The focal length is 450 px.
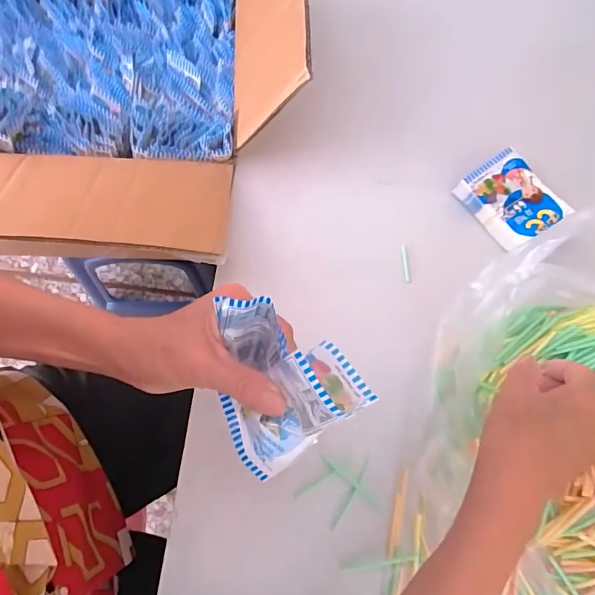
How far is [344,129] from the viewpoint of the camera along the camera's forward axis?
0.859m

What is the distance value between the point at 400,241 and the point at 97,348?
30.1 centimetres

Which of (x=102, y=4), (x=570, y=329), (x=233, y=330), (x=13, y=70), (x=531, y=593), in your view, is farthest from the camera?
(x=102, y=4)

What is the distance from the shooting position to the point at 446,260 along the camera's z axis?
441mm

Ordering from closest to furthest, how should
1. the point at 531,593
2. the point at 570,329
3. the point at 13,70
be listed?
the point at 531,593 < the point at 570,329 < the point at 13,70

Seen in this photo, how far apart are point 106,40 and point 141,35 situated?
0.133ft

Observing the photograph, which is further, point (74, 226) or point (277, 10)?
point (277, 10)

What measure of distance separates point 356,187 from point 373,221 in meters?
0.044

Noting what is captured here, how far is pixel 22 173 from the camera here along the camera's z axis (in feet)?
1.352

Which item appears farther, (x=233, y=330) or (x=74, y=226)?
(x=74, y=226)

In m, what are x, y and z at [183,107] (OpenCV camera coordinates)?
(-0.121, -0.201, 0.471)

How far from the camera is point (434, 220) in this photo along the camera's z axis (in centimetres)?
46.2

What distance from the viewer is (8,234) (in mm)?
354

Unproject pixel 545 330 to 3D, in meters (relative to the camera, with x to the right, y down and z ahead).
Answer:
(0.221, 0.029, 0.408)

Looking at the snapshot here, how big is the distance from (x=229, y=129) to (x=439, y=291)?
0.260 m

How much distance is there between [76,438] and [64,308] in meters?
0.209

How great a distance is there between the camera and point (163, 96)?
18.63 inches

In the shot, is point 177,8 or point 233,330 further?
point 177,8

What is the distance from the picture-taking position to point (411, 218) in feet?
1.526

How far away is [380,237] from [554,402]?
0.222 metres

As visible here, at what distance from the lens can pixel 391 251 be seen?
0.452m

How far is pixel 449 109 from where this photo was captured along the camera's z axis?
0.874 metres

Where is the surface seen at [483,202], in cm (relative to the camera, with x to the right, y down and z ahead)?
(18.1, -9.2, 44.5)
